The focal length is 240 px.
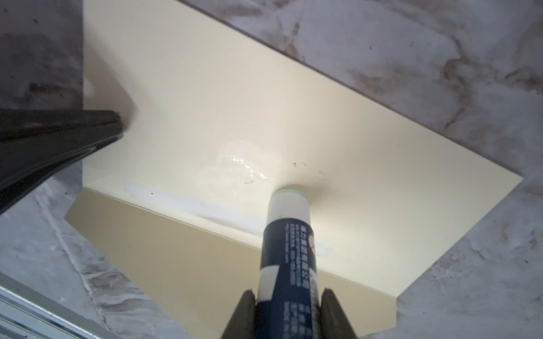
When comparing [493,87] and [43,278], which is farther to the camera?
[43,278]

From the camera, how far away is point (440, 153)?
117 millimetres

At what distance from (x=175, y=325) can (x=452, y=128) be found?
0.248 meters

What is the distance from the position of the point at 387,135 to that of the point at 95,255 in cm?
20.6

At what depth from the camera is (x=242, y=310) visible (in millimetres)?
82

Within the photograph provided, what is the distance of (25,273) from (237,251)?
0.170 metres

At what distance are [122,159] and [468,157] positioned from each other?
184mm

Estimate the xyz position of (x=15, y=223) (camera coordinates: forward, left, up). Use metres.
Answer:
(0.170, 0.167, -0.033)

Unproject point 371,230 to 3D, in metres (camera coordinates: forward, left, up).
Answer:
(0.146, -0.062, -0.035)

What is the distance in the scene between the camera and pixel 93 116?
0.108 metres

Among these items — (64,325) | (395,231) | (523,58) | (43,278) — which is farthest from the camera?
(64,325)

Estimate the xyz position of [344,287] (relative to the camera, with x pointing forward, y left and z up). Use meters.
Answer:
(0.168, -0.052, -0.078)

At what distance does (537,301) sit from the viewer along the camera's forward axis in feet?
0.541

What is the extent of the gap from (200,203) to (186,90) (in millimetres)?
63

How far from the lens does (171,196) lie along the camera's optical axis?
0.484 ft

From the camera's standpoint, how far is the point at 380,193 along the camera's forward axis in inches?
5.22

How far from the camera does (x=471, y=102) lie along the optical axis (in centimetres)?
10.4

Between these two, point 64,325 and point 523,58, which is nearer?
point 523,58

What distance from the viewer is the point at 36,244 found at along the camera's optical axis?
0.180m

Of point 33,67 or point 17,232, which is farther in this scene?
point 17,232

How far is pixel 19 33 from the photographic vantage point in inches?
4.38

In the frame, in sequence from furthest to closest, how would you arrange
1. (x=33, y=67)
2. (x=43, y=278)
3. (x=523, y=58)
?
(x=43, y=278) → (x=33, y=67) → (x=523, y=58)

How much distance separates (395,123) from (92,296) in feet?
0.827
